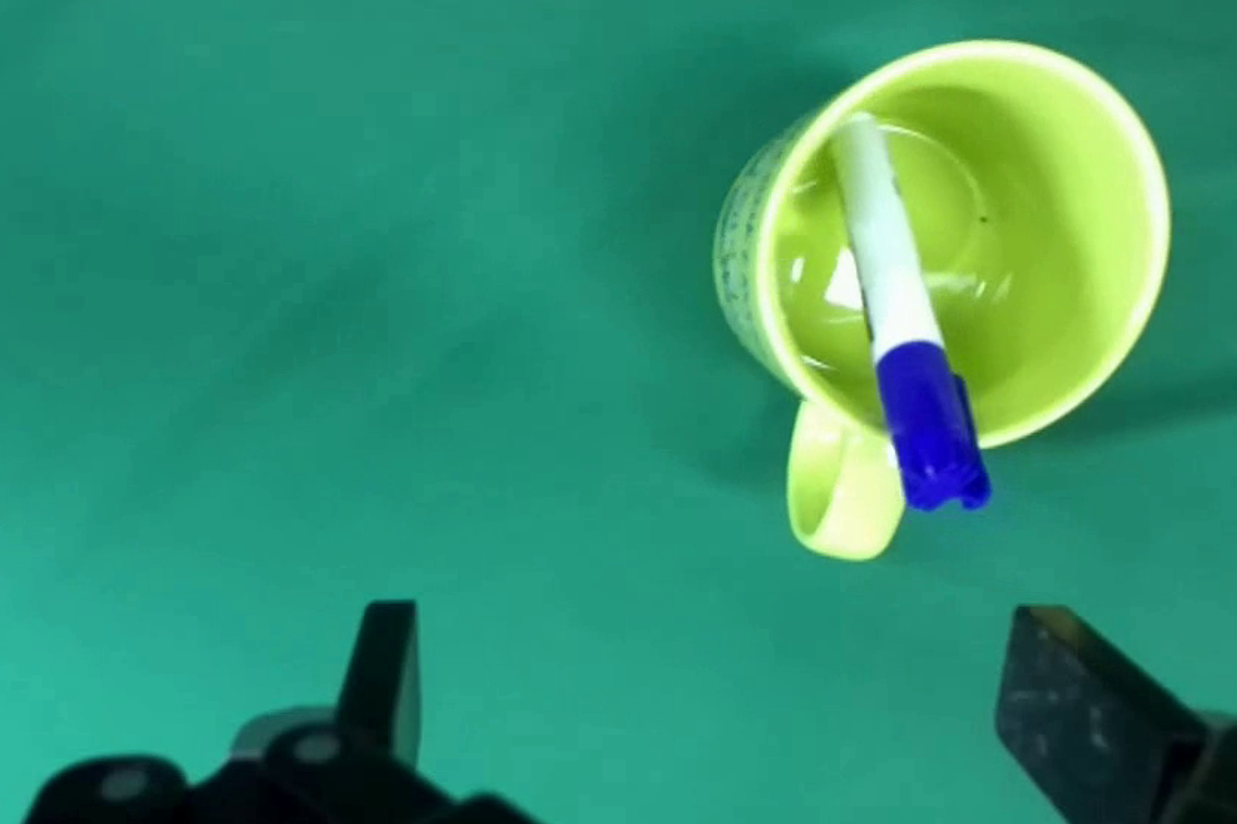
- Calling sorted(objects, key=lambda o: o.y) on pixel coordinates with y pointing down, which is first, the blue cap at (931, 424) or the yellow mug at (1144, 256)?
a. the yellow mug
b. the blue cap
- a. the yellow mug
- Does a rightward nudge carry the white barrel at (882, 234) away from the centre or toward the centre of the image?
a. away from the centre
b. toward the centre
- a. away from the centre
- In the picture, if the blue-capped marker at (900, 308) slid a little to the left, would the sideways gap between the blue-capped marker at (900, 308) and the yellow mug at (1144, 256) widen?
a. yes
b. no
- a. yes
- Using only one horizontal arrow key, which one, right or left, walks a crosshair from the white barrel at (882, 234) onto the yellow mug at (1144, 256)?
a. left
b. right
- b. right
